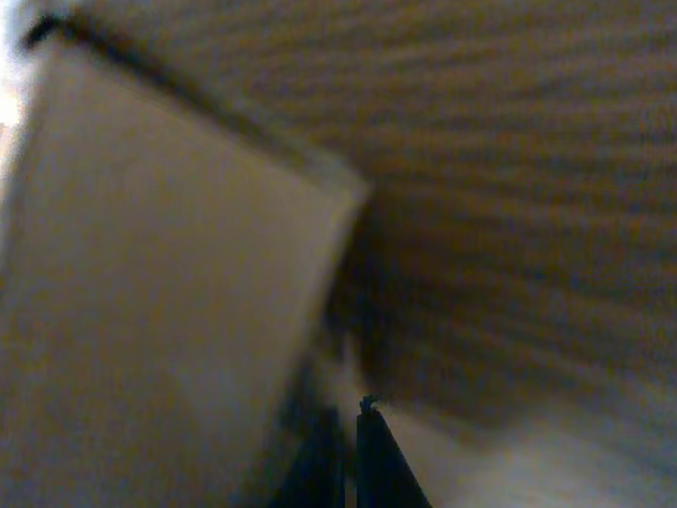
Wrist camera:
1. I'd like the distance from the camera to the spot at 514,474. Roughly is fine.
Approximately 8 centimetres.
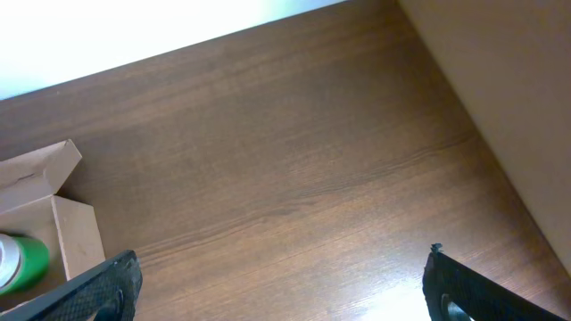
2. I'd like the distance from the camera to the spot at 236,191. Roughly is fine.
Approximately 54 centimetres.
